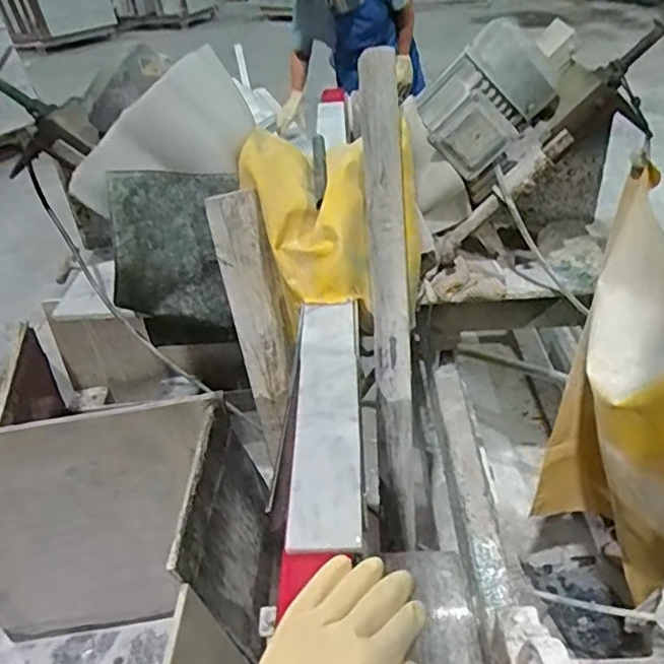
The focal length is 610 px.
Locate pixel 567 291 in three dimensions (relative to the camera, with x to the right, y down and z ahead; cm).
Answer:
(39.6, -6.8, 103.3)

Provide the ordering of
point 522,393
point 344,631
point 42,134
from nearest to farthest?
point 344,631 < point 42,134 < point 522,393

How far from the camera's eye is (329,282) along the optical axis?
3.136 feet

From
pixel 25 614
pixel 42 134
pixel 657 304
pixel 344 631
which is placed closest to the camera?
pixel 344 631

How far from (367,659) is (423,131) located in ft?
2.44

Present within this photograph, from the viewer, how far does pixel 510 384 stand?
6.081 ft

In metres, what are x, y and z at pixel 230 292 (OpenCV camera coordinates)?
(-0.166, -0.064, 1.006)

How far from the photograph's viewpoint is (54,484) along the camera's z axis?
1.08m

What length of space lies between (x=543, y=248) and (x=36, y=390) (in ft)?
4.57

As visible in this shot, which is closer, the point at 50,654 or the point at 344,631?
the point at 344,631

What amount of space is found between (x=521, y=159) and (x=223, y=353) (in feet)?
3.45

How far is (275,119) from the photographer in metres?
2.46

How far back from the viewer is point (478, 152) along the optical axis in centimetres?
91.0

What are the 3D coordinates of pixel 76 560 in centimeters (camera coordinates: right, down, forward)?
(-49.1, 44.1, 118.0)

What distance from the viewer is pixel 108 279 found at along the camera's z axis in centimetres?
117.8

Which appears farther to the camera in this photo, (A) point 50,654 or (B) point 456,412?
(A) point 50,654

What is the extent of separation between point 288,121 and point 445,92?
171.9 centimetres

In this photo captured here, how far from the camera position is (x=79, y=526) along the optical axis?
3.750 feet

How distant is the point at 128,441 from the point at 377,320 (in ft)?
1.53

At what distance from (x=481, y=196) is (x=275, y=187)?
34.1cm

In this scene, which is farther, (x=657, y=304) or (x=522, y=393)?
(x=522, y=393)

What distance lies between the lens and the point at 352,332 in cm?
86.9

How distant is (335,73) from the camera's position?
259.5 centimetres
